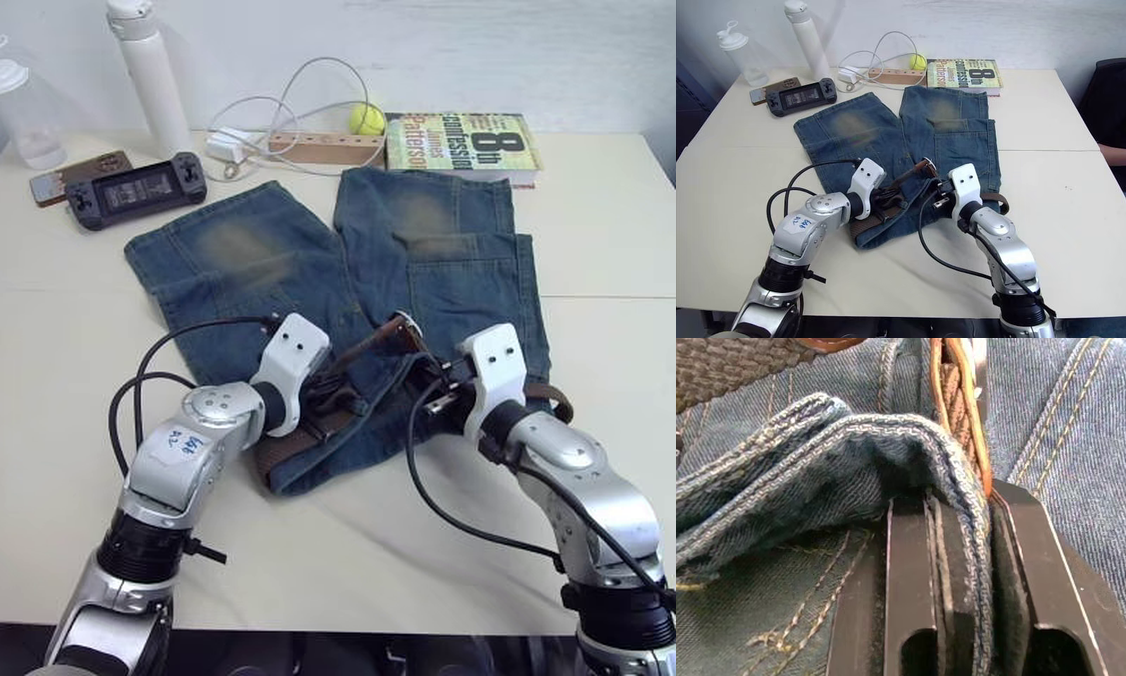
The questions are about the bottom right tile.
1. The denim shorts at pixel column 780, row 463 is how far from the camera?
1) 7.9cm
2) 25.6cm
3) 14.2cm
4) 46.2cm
1
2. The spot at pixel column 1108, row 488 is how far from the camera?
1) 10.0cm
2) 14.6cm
1
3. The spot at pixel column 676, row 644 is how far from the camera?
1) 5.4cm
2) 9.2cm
2
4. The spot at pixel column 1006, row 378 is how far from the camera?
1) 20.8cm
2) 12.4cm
2
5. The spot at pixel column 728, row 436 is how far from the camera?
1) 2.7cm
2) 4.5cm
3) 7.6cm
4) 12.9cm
4
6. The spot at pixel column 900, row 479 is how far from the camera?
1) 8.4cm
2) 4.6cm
1
